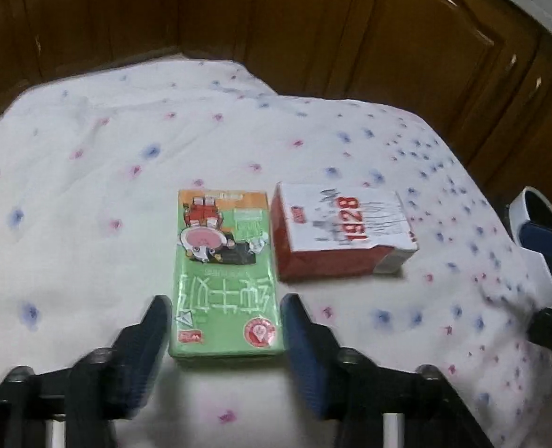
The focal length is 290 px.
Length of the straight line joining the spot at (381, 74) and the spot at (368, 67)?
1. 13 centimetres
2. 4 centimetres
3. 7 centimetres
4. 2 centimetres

2

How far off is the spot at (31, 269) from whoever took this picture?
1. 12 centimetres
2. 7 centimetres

1

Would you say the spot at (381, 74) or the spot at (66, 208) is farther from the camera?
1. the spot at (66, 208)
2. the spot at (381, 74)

2

